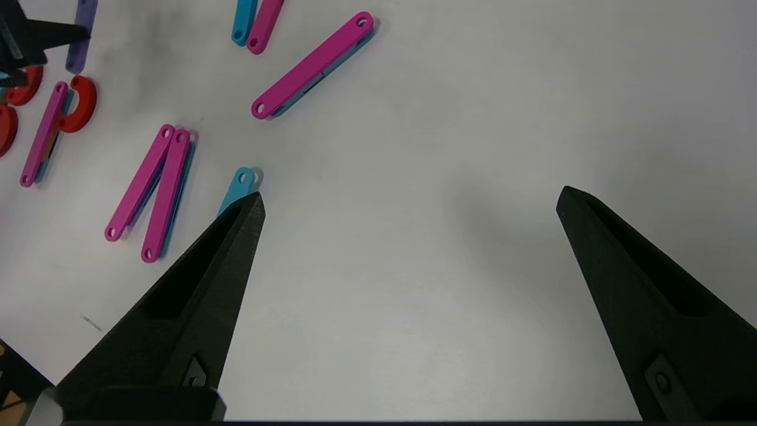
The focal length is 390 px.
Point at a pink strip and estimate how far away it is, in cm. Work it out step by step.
Pixel: (138, 188)
Endpoints: (109, 241), (172, 126)
Size in the image = √((172 − 109)² + (241 − 126)²) = 131 px
Real size ≈ 13.0 cm
Distance from the camera = focal length × real size ÷ size in the image = 390 × 13.0 ÷ 131 = 38.7 cm
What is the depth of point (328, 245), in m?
0.305
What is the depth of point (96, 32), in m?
0.458
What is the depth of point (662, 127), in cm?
24.1
